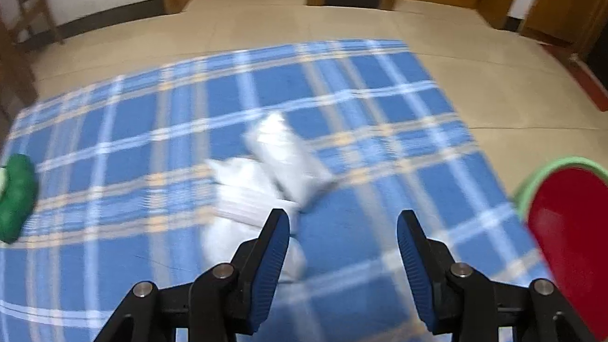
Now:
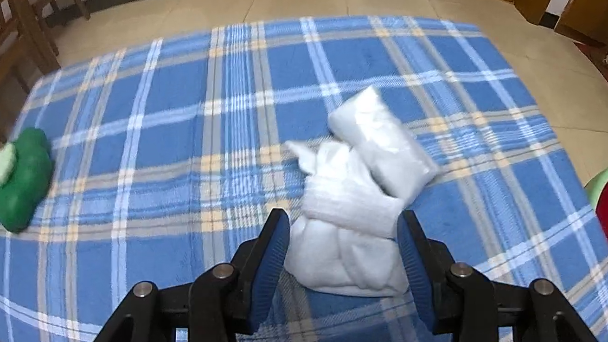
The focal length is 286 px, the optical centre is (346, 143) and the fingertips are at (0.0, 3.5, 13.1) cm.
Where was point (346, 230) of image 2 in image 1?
[241, 224]
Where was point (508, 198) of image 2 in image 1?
[410, 200]
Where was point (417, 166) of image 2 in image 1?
[305, 175]
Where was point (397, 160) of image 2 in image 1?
[290, 171]
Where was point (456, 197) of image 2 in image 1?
[354, 201]
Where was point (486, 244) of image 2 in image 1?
[383, 242]
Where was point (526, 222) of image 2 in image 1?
[428, 221]
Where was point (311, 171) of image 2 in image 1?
[223, 182]
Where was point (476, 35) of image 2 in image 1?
[401, 50]
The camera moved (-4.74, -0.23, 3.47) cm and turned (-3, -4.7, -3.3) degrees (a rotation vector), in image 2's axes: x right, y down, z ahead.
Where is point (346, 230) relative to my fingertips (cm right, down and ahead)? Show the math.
In image 1: (241, 224)
Lens distortion: too large to triangulate
Depth by eye ~ 11.9 cm
Right of the camera ~ 0.0 cm
Down from the camera ~ 3.8 cm
From the fingertips = (right, down, depth) - fingertips = (0.0, 3.8, 11.9) - (0.0, 3.5, 13.1) = (0.0, 0.3, -1.2) cm
Is that point where the fingertips would close? yes
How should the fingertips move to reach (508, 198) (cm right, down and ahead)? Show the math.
In image 1: (410, 200)
Lens distortion: too large to triangulate
Depth by eye ~ 16.5 cm
Right of the camera ~ 10.7 cm
Down from the camera ~ 3.7 cm
From the fingertips = (right, down, depth) - fingertips = (10.7, 3.7, 16.5) - (0.0, 3.5, 13.1) = (10.7, 0.2, 3.4) cm
Is that point where the fingertips would close? no
